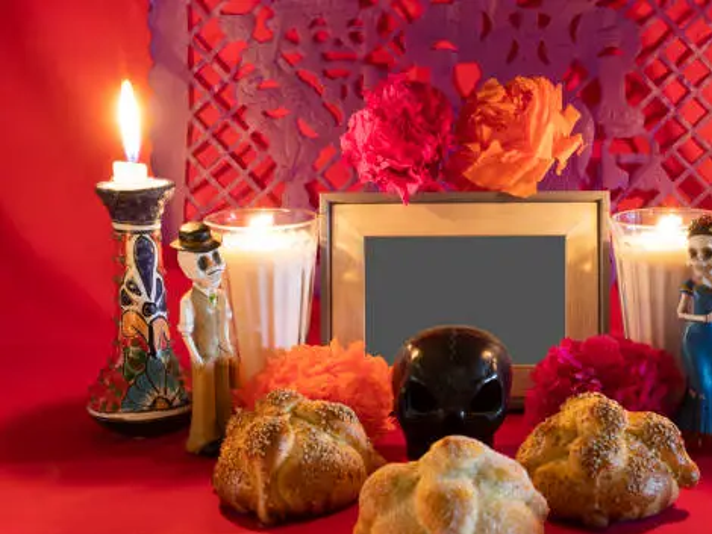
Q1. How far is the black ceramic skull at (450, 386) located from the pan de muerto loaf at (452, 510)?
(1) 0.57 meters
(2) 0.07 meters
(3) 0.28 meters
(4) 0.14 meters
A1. 4

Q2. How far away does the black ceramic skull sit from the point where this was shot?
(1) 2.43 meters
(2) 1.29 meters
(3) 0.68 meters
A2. 2

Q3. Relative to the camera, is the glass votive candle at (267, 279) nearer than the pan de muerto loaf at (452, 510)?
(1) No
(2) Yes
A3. 1

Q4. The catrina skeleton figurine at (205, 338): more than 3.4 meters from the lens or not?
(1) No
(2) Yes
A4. 1

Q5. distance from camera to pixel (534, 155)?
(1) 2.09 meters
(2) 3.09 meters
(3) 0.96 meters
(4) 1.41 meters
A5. 4

